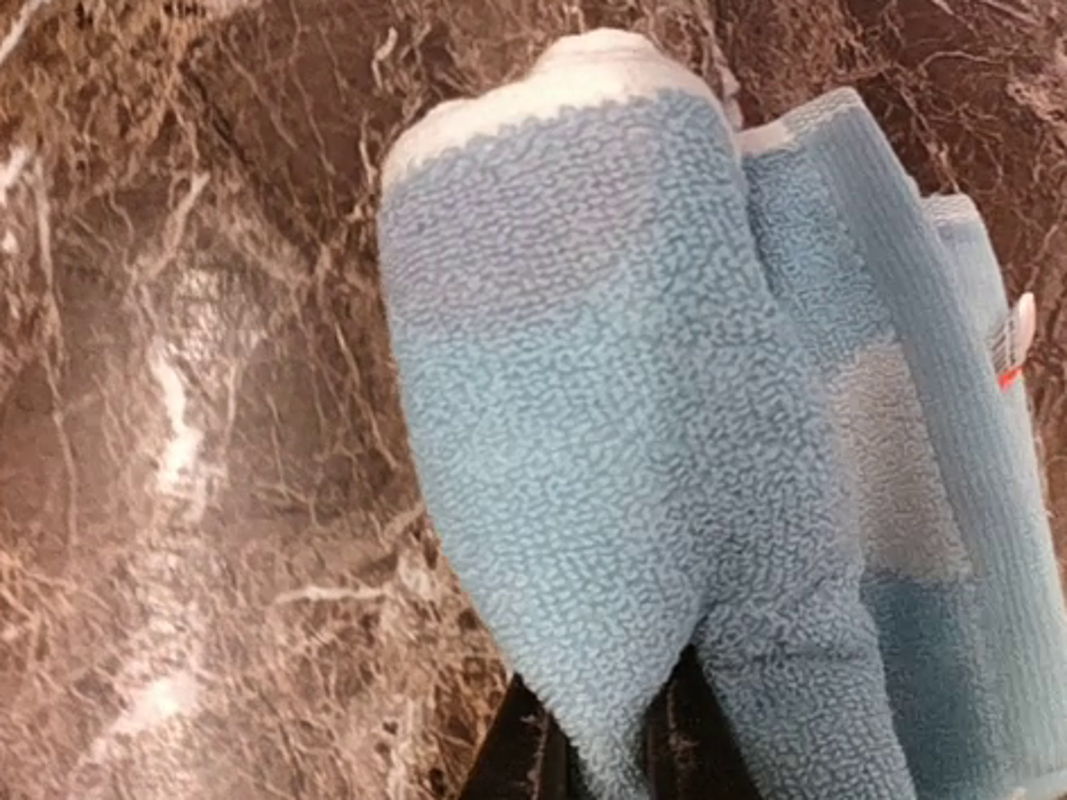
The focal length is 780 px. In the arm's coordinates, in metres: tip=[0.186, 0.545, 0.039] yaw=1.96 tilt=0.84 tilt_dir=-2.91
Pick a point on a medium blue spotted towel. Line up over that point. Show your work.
Medium blue spotted towel: at (710, 414)
Spot straight below the gripper: (578, 659)
Gap right in the picture ≈ 0.007 m
Gap up in the picture ≈ 0.031 m
Picture right, in the arm's axes = (cos(yaw), sin(yaw)) = (cos(1.96), sin(1.96)) = (-0.379, 0.925)
Picture up, in the arm's axes = (-sin(yaw), cos(yaw)) = (-0.925, -0.379)
Move = gap right × picture right + gap up × picture up = 0.007 × (-0.379, 0.925) + 0.031 × (-0.925, -0.379) = (-0.031, -0.005) m
Goal = tip + move = (0.186, 0.545) + (-0.031, -0.005) = (0.155, 0.540) m
Length of the move = √((-0.031)² + (-0.005)²) = 0.031 m
Lined up before moving (within 0.02 m)? 0.031 ≥ 0.02, so no
